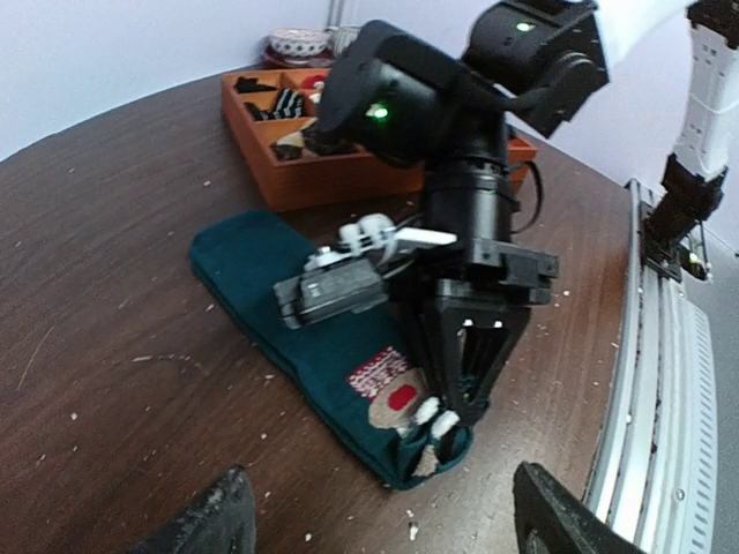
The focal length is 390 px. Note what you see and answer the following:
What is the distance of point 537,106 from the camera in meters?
0.183

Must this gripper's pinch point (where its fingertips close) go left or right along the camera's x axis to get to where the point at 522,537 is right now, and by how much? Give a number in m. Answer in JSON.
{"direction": "right", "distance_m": 0.036}

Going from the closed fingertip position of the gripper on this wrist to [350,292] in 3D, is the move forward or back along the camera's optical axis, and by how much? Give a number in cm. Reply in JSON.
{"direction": "forward", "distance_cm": 9.3}

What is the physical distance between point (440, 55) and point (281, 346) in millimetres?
194

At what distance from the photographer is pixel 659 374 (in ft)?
0.967

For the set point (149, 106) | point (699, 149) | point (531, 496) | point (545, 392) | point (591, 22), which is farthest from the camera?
point (149, 106)

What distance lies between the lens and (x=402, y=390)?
0.232m

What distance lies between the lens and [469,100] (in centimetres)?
19.7

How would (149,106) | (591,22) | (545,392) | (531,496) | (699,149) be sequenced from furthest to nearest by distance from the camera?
(149,106) → (699,149) → (545,392) → (591,22) → (531,496)

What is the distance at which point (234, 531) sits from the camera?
79 mm

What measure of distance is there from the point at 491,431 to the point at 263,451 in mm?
143

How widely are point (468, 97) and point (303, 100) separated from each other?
0.993 feet

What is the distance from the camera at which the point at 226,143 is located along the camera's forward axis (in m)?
0.410

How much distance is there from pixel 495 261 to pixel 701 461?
0.279 meters

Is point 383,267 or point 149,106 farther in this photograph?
point 149,106

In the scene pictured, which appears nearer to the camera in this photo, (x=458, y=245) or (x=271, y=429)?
(x=458, y=245)

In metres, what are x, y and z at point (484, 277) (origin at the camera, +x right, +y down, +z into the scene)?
(0.053, -0.005, 0.194)

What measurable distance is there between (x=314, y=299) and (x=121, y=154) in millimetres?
367

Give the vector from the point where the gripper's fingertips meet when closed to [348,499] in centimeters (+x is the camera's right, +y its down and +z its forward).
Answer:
(-1.9, 6.3, 9.7)

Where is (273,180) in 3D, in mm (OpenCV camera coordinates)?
(-91, -91, 313)

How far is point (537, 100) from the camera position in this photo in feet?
0.593

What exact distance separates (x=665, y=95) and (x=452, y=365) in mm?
692

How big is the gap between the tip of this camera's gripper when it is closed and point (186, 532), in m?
0.052

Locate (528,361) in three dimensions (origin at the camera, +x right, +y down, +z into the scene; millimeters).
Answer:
(114, 57, 280)

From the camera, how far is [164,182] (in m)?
0.341

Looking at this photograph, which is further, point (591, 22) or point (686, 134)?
point (686, 134)

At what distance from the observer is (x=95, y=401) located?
19.0cm
